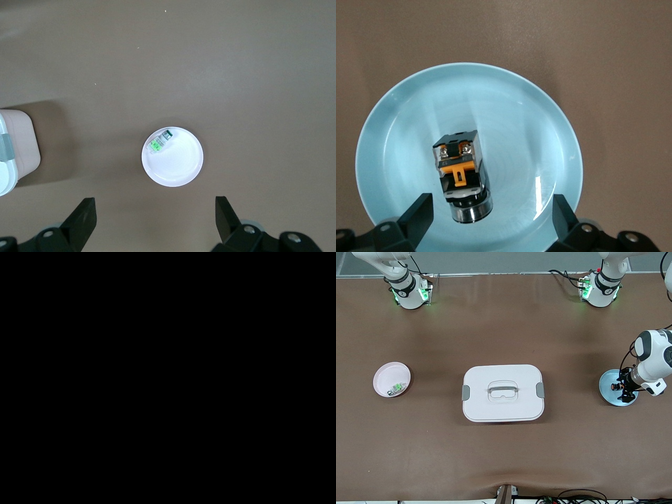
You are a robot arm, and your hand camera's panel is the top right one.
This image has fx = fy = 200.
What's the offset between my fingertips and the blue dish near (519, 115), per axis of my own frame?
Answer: 22mm right, 72mm up, 16mm forward
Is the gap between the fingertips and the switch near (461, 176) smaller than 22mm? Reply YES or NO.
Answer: NO
